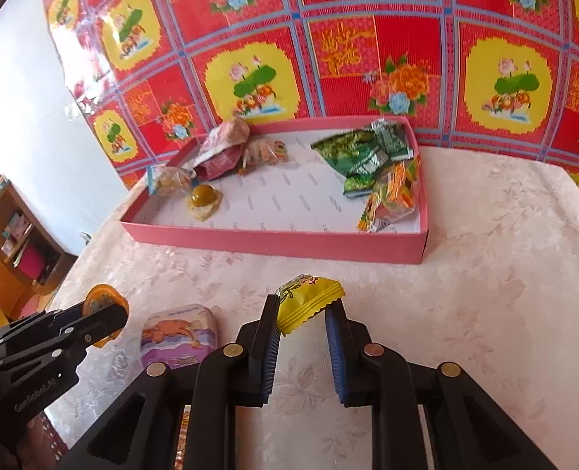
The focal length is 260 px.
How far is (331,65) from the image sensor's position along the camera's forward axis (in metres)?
0.214

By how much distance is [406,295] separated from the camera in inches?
5.51

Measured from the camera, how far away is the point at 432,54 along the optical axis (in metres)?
0.168

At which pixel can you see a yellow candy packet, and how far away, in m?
[308, 302], 0.102 m

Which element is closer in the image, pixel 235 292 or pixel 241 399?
pixel 241 399

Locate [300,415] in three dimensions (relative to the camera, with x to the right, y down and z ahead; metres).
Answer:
(0.004, 0.095, 0.109)

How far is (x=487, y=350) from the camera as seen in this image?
0.100 m

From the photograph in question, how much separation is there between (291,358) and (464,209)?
0.172 meters

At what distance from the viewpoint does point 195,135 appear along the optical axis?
32.6cm

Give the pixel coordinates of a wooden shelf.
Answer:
(10, 235)

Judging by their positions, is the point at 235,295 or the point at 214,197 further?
the point at 214,197

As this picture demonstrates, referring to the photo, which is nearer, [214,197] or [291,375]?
[291,375]

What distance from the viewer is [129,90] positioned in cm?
27.7

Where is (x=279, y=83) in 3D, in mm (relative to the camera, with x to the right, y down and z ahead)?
(-13, -167, 244)

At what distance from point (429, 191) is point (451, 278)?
88mm

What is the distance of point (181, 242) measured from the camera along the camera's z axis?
209 millimetres

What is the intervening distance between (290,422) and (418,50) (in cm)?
30.9

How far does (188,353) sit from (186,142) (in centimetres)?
27.9

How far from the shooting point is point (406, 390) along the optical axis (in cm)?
5.5
